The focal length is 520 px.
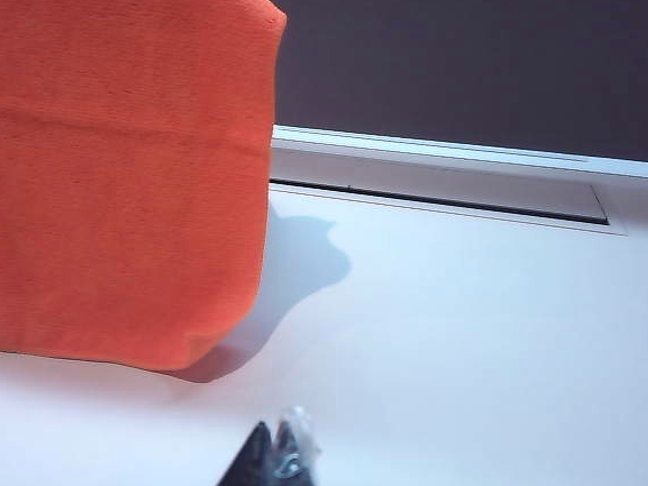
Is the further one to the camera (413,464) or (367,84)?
(367,84)

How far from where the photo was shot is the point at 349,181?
560 millimetres

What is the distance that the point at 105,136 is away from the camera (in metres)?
0.30

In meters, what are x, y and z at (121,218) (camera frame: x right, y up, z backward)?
(-0.121, 0.014, -0.312)

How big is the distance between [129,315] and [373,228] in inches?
9.03

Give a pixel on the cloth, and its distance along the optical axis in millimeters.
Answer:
(106, 151), 303 millimeters

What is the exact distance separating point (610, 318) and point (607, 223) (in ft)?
0.51

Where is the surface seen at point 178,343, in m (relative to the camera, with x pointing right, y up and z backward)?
(-0.086, -0.060, -0.310)

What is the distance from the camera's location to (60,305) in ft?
1.07

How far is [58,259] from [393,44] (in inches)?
16.47

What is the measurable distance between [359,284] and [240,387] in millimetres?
130

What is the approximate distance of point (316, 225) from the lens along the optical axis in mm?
474

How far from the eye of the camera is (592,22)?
51.8 cm

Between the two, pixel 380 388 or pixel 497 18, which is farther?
pixel 497 18

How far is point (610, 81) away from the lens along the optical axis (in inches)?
21.37

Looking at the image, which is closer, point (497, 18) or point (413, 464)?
point (413, 464)

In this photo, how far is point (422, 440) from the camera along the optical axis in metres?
0.28

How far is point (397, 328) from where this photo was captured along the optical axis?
353 millimetres
